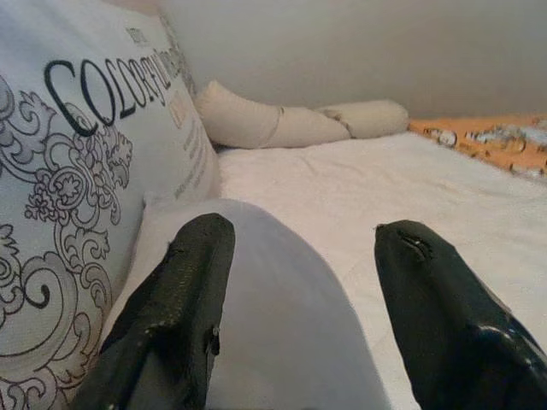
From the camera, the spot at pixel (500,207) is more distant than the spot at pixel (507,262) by 6 inches.
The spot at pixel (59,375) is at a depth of 8 inches.
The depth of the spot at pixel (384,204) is 30 inches.
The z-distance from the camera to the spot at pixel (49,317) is 8 inches.
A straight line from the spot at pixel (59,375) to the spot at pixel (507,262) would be 24 inches long.
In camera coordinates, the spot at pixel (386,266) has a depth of 4 inches.
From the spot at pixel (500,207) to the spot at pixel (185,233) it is 31 inches.
